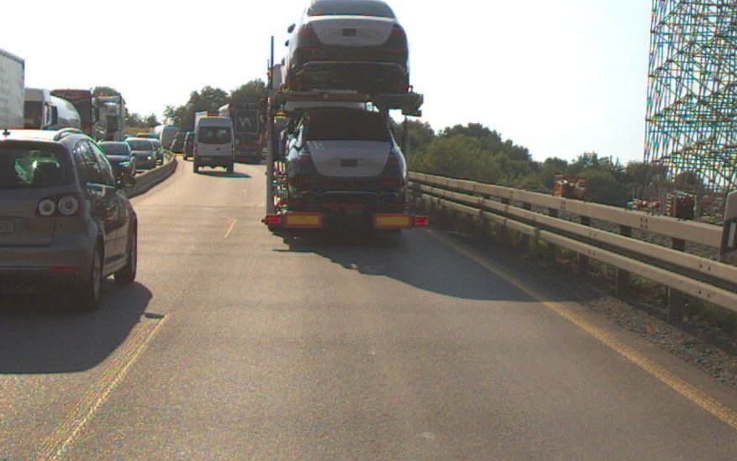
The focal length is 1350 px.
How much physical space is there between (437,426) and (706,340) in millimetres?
4244

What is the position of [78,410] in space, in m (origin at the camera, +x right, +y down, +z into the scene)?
(-1.66, 0.98, 7.81)

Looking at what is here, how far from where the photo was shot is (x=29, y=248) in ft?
36.1

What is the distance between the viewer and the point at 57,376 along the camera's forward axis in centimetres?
875

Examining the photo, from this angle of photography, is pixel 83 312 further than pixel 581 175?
No

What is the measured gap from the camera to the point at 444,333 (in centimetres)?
1093

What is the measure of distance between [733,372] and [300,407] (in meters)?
3.31

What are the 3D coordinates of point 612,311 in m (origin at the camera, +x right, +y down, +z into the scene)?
(2.31, 0.73, 12.85)

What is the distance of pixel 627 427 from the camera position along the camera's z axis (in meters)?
7.47

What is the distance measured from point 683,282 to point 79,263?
5011 millimetres

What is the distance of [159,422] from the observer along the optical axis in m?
7.43

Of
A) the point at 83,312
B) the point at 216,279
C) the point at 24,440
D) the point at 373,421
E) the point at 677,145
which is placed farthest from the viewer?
the point at 677,145

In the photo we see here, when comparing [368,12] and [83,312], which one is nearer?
[83,312]

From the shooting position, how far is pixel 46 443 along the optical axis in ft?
22.8

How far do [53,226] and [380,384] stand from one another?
12.1 ft

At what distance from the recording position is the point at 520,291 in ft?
47.3

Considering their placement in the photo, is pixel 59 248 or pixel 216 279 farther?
pixel 216 279

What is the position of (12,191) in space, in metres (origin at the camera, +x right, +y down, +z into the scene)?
(-2.90, -0.31, 10.99)

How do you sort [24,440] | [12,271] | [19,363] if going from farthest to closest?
[12,271] > [19,363] > [24,440]

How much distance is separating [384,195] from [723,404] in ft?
40.1

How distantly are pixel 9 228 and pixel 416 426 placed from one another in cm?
486

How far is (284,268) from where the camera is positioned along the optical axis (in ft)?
55.0

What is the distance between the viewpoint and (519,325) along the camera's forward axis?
11.6 meters
